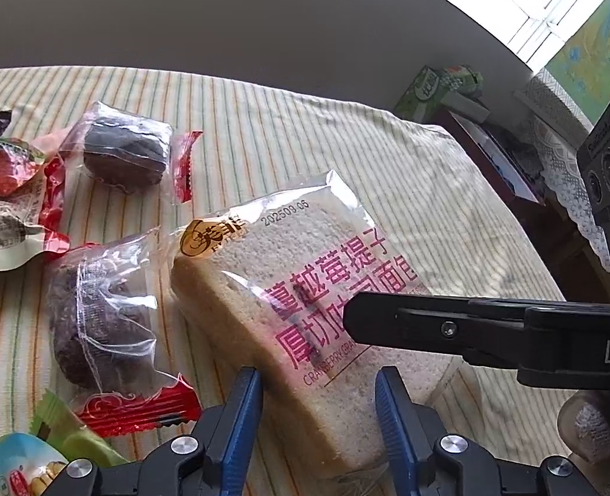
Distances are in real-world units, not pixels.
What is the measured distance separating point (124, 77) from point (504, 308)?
28.6 cm

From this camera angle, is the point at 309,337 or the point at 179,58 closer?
the point at 309,337

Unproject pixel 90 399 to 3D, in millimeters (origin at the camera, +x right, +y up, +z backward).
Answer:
(-66, -44, -89)

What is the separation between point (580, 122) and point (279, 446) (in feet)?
5.448

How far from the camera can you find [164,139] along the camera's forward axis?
0.168 metres

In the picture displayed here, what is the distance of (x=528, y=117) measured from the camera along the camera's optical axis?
41.16 inches

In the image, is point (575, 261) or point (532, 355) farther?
point (575, 261)

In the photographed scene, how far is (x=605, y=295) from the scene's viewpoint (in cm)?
99.6

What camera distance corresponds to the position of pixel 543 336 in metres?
0.069

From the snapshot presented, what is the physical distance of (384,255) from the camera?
0.151m

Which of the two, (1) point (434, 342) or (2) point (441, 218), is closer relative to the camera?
(1) point (434, 342)

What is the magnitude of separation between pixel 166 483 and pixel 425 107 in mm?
929

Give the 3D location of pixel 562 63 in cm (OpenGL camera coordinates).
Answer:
(83.9, 64.4, -86.2)

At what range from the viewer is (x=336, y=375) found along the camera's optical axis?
0.384ft

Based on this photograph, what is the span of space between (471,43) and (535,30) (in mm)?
1401

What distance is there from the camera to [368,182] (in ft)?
0.895

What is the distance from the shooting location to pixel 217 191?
199mm
